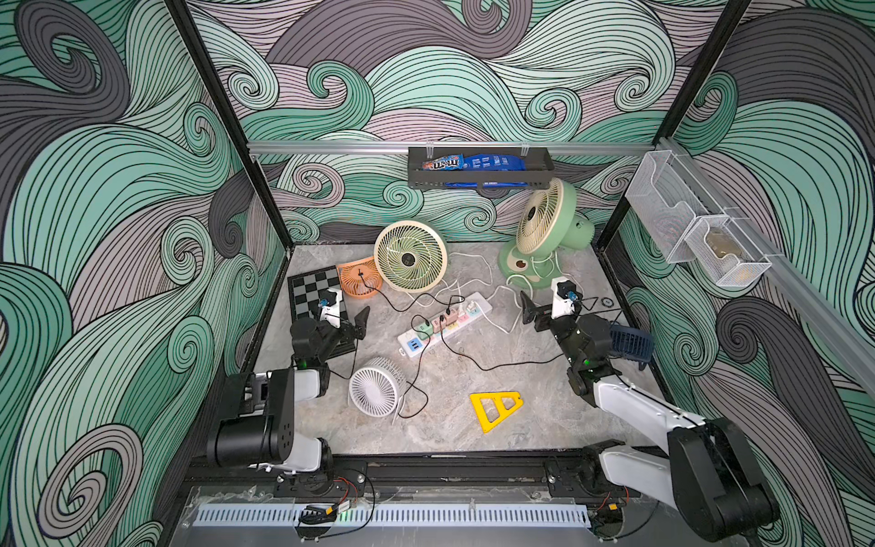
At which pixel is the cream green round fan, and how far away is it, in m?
(411, 256), 1.003 m
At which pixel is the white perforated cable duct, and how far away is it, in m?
(204, 514), 0.712 m
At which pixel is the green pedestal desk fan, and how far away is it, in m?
(548, 220), 0.885 m
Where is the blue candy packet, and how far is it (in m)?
(480, 161), 0.934 m
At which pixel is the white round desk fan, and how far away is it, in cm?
(375, 390), 78.7 cm
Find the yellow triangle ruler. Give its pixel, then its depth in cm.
(503, 413), 83.5 cm
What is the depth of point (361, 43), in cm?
79.0
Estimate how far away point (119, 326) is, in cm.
60.0
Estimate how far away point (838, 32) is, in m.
0.559
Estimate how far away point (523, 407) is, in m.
0.852
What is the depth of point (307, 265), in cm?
116.9
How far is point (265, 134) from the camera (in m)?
0.960
